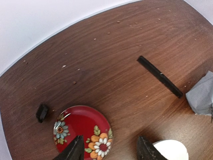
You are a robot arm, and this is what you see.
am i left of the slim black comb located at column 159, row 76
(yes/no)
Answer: yes
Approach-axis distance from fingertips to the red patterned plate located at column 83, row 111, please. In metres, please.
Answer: approx. 0.155 m
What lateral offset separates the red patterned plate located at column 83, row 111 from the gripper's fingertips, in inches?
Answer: 2.7 in to the left
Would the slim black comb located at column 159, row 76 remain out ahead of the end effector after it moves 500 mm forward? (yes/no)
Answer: no
